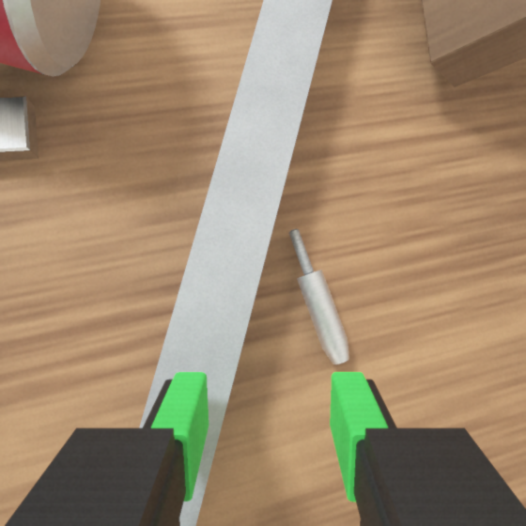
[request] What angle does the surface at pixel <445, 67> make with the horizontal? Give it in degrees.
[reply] 90
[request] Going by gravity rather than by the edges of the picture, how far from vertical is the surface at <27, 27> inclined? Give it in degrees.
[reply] 11
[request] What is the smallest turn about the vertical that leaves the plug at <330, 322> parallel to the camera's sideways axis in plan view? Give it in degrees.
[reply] 70
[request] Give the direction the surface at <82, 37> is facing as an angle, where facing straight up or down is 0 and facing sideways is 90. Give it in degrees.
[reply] 90
